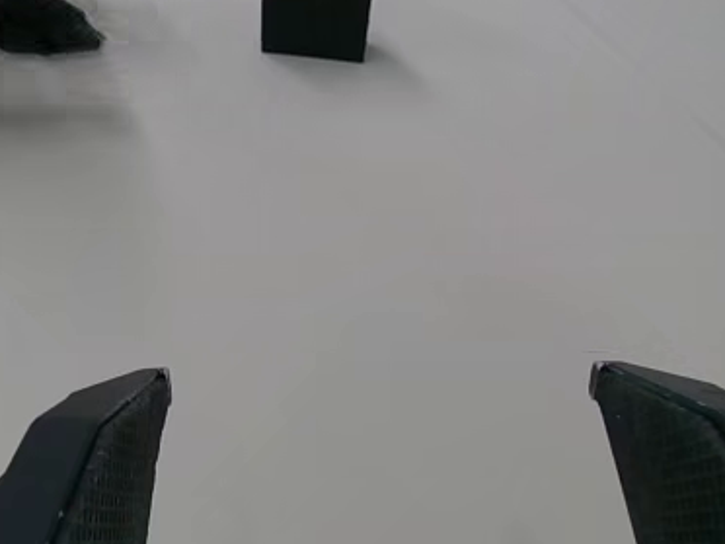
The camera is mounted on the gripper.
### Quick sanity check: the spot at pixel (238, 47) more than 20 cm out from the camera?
yes

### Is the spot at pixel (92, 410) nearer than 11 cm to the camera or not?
yes

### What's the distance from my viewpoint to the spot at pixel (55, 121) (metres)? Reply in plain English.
In this image, the depth of the spot at pixel (55, 121) is roughly 0.271 m.

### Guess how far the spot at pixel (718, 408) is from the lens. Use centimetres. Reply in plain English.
The camera is separated from the spot at pixel (718, 408) by 8.0 cm.

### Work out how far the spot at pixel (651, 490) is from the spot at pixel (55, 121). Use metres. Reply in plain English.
The segment joining the spot at pixel (651, 490) and the spot at pixel (55, 121) has a length of 0.244 m.

